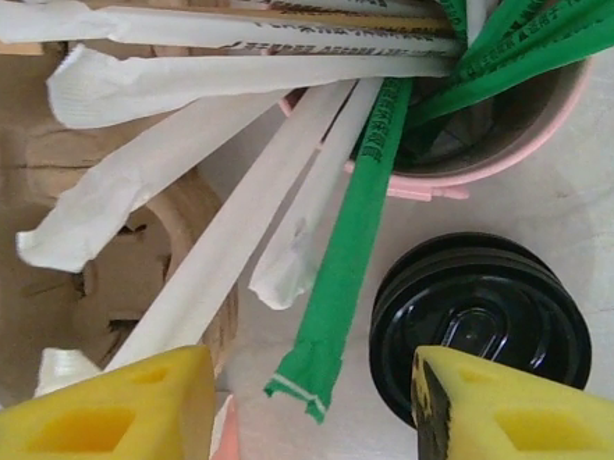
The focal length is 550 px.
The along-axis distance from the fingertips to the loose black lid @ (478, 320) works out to 0.119 m.
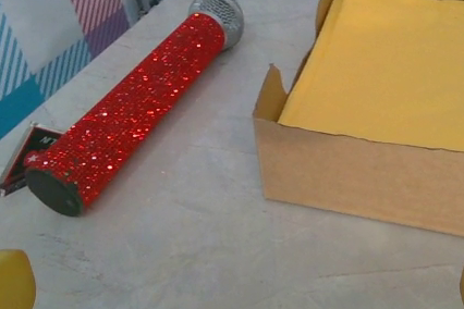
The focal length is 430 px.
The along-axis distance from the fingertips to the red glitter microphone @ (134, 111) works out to 0.176 m.
